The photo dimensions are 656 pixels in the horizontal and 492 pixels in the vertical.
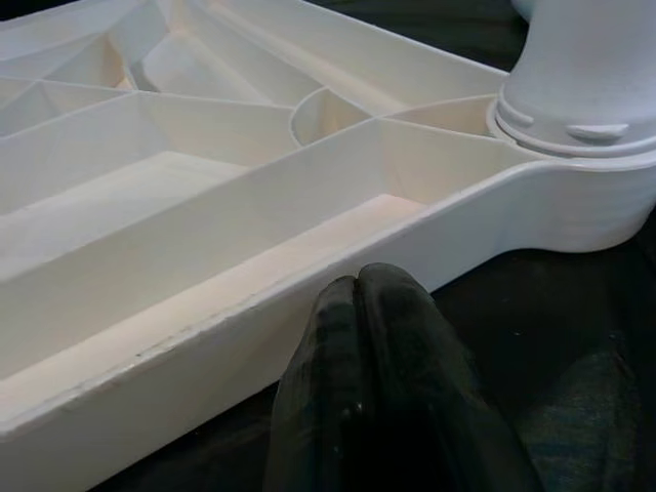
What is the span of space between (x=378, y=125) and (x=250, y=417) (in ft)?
0.324

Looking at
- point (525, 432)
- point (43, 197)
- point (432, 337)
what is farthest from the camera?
point (43, 197)

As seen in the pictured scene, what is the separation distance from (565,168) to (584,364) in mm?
47

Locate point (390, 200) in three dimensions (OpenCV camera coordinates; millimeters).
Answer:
(22, -14, 150)

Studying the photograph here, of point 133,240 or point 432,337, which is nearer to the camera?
point 432,337

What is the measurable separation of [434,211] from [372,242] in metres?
0.018

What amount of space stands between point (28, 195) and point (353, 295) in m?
0.161

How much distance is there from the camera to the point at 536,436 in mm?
87

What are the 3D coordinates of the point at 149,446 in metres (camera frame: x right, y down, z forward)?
(-0.041, 0.047, 0.094)

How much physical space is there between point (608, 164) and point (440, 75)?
7.3 centimetres

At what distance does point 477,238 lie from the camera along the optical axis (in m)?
0.114

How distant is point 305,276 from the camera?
8.6 centimetres

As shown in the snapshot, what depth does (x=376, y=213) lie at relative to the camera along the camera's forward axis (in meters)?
0.145

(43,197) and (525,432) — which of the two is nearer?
(525,432)

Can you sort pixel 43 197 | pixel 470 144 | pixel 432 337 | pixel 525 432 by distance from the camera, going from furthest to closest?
pixel 43 197 → pixel 470 144 → pixel 525 432 → pixel 432 337

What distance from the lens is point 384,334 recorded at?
0.064 metres

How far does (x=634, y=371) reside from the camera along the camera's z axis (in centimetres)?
9.6

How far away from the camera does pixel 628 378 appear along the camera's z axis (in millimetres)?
95

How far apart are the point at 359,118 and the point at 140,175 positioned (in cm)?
10.1

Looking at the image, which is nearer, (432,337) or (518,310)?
(432,337)

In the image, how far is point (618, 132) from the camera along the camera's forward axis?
9.8cm

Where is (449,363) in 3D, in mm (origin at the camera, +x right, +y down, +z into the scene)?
(17, 18, 60)

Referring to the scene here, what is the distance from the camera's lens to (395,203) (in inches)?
5.85
